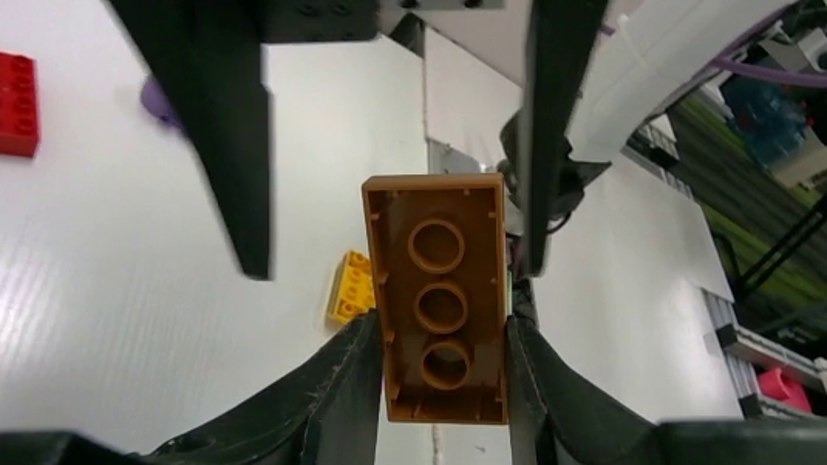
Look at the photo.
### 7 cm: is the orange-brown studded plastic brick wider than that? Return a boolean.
False

